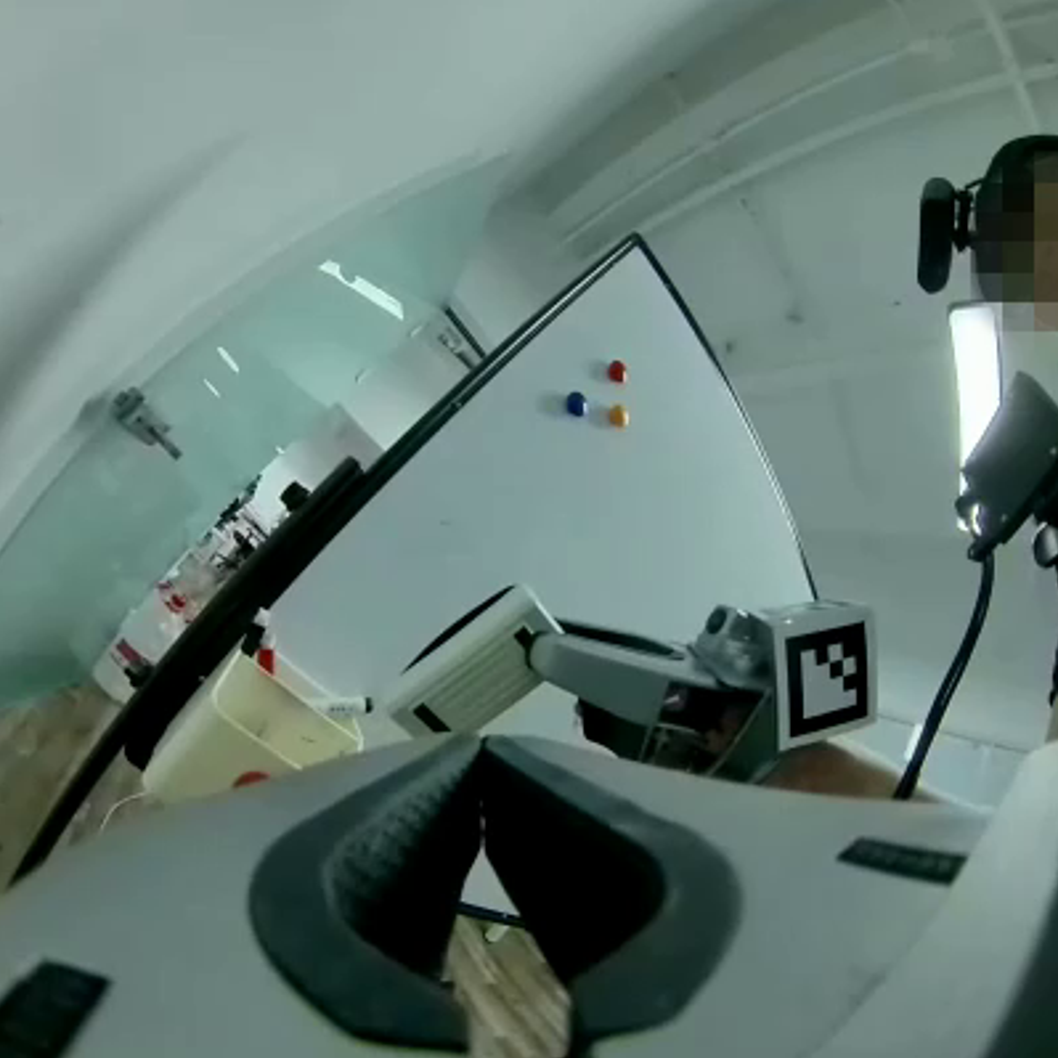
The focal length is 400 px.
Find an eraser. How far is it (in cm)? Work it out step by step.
Position in the image: (473, 664)
Endpoints: (404, 731), (548, 613)
Size in pixels = √((548 - 404)² + (731 - 613)²) = 186 px
Real size ≈ 10.7 cm
Depth = focal length × real size / size in pixels = 400 × 10.7 / 186 = 23.0 cm
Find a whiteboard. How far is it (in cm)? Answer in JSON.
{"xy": [536, 510], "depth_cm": 42.4}
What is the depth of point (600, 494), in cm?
46.5
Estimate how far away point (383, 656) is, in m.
0.348
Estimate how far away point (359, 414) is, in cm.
250.3
